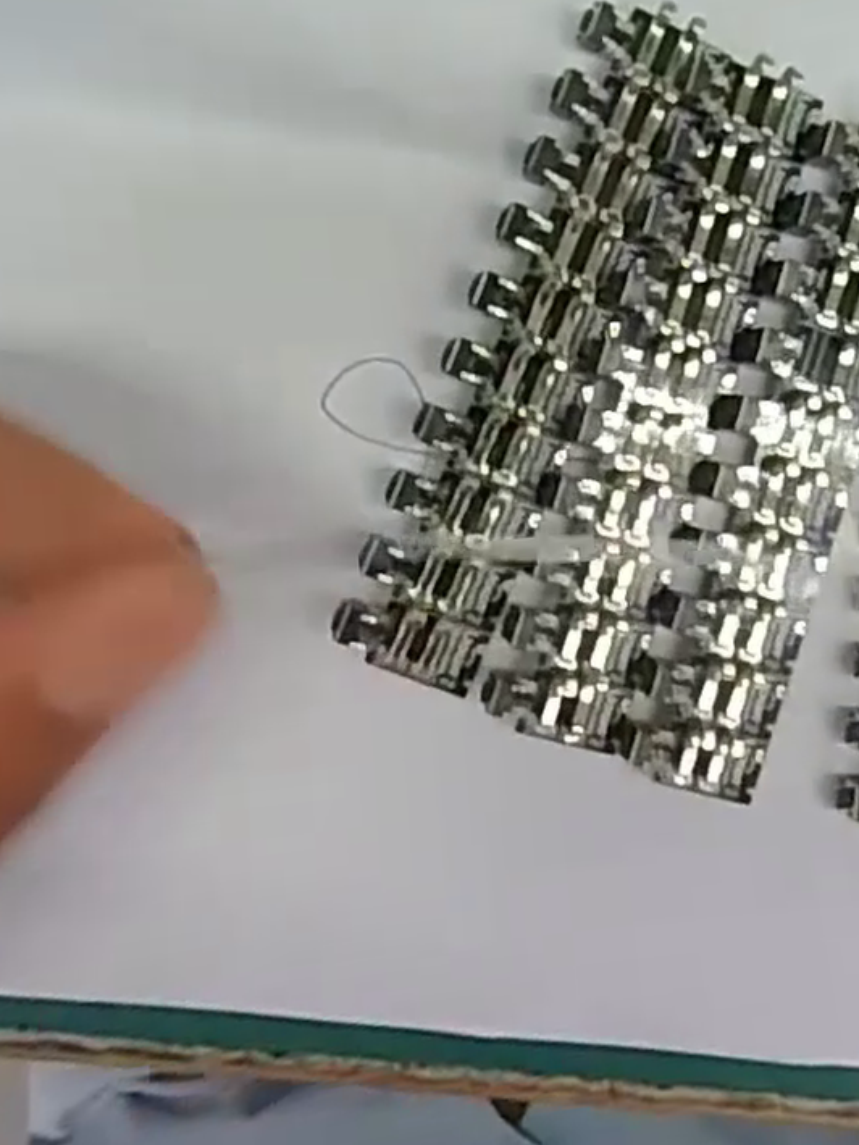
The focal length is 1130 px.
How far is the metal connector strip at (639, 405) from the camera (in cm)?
17.9
